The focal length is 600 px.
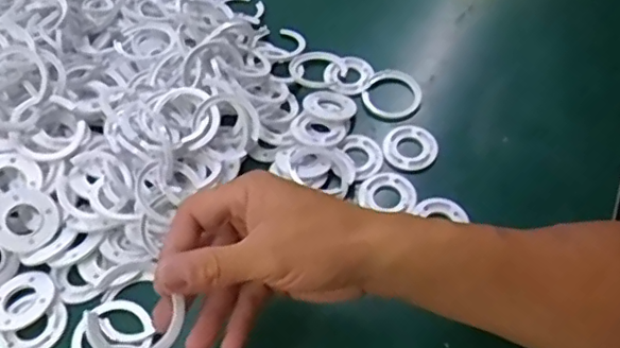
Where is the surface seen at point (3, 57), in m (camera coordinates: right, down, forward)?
(-0.227, -0.087, 0.460)

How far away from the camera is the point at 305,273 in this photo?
1.040ft

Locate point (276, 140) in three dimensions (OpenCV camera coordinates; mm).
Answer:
(-26, -27, 481)

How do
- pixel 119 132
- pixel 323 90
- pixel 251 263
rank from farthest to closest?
1. pixel 323 90
2. pixel 119 132
3. pixel 251 263

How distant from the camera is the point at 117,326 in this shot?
0.416 meters

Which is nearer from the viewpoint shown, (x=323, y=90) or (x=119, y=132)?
(x=119, y=132)

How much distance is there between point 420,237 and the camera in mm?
330

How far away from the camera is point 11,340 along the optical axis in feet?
1.356

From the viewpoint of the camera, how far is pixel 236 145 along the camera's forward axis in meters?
0.476

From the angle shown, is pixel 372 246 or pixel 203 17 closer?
pixel 372 246

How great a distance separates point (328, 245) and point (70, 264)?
0.692 feet

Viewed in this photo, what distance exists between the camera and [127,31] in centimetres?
53.2

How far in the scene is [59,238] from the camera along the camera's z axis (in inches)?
17.30

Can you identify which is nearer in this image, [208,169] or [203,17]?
[208,169]

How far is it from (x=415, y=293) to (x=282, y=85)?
0.783ft

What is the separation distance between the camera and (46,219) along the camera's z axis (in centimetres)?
44.1

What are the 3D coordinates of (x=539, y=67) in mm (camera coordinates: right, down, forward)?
(245, -113, 614)

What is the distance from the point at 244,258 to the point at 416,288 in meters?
0.100

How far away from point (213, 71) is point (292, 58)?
9.6 centimetres

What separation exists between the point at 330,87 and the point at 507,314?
0.840ft

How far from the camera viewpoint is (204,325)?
340 millimetres

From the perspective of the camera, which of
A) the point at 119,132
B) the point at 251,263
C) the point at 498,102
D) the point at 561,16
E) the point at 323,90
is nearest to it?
the point at 251,263

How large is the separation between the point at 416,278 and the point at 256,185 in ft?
0.344
